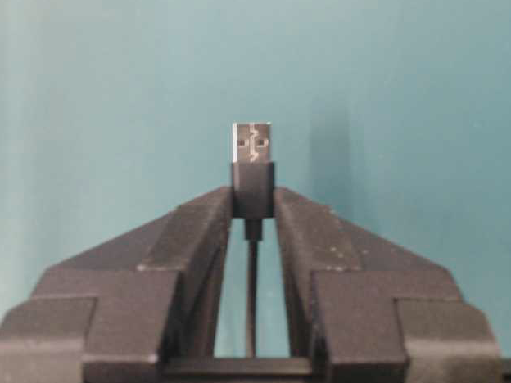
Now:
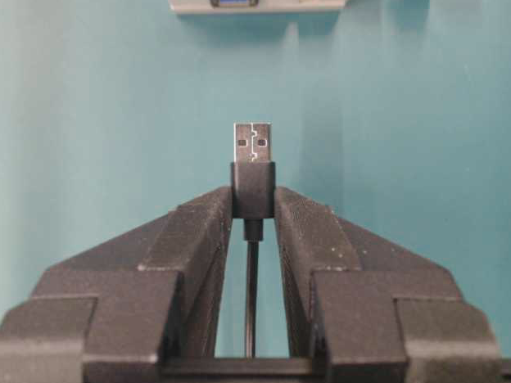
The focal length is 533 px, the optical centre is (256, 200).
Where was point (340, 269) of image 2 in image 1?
on the gripper
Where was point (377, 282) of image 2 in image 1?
on the gripper
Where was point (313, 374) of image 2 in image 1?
on the gripper
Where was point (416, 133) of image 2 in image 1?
out of view
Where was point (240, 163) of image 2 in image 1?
moved
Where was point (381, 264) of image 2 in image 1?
on the gripper
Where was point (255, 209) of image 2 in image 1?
moved
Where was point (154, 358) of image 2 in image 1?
on the gripper
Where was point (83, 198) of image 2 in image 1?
out of view
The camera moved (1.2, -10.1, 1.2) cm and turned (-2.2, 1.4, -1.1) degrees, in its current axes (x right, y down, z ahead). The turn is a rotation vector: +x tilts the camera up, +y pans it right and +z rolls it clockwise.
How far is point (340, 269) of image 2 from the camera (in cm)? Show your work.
In image 1: it moves with the camera, so can't triangulate
Depth by eye ≈ 8.7 cm
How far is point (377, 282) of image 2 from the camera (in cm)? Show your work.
In image 1: it moves with the camera, so can't triangulate
Depth by eye ≈ 8.3 cm
